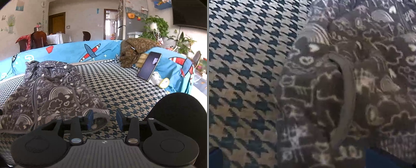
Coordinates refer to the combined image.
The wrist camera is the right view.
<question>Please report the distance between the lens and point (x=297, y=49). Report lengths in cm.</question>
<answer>22.6 cm</answer>
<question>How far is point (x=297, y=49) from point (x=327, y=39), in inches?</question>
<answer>1.4 in</answer>
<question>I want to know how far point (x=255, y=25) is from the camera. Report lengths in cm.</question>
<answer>29.7 cm</answer>
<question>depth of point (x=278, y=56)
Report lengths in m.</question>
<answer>0.258 m</answer>
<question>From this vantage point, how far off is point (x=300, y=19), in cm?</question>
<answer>33.4 cm</answer>
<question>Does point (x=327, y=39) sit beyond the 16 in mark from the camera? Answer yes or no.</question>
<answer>no</answer>
